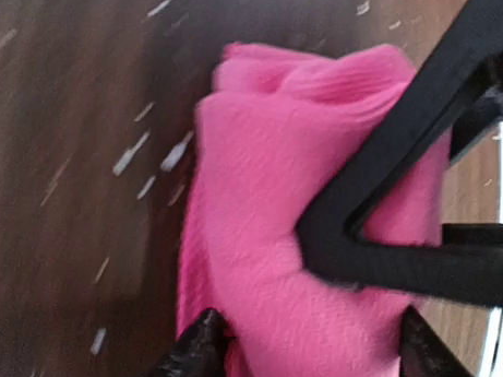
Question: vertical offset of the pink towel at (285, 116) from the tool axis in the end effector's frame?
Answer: Up: 5.6 centimeters.

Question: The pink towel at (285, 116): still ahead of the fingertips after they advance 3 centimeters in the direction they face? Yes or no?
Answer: No.

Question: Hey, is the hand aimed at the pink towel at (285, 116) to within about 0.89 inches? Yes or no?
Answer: No.

